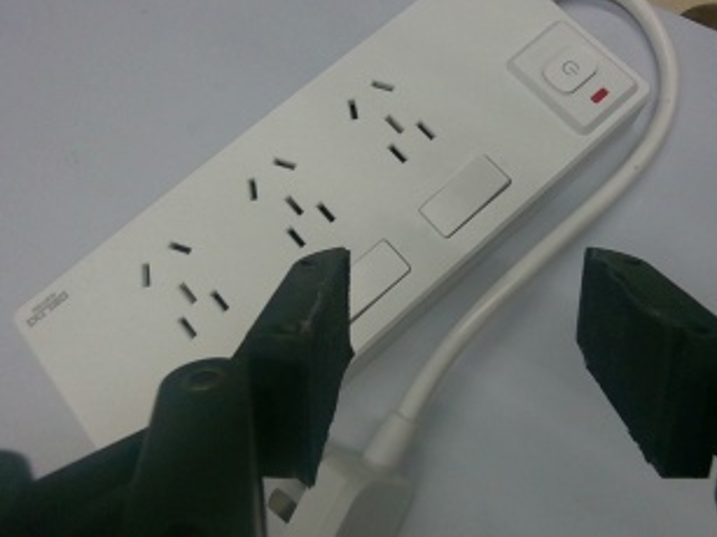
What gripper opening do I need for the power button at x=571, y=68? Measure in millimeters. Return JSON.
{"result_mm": 13}
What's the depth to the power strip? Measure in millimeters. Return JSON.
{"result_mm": 170}
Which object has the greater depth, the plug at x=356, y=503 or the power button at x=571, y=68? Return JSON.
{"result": "power button"}
